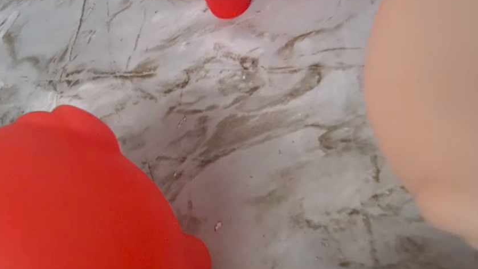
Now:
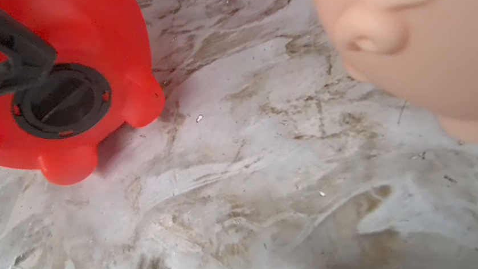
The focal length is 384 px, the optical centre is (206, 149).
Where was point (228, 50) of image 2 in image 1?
[248, 139]
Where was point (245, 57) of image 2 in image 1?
[269, 150]
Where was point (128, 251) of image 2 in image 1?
out of view
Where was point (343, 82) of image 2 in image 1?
[397, 193]
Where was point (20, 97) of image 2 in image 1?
moved
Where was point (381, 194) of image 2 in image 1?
out of view
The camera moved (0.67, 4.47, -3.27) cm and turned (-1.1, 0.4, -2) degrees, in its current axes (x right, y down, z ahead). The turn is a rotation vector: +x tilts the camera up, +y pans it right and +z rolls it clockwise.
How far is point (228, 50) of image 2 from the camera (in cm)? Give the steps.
Match in image 1: (248, 139)
Lens distortion: small, but non-square pixels can throw off triangulation
Estimated depth ≈ 21.7 cm
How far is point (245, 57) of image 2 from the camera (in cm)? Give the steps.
Match in image 1: (269, 150)
Lens distortion: small, but non-square pixels can throw off triangulation
Estimated depth ≈ 21.0 cm
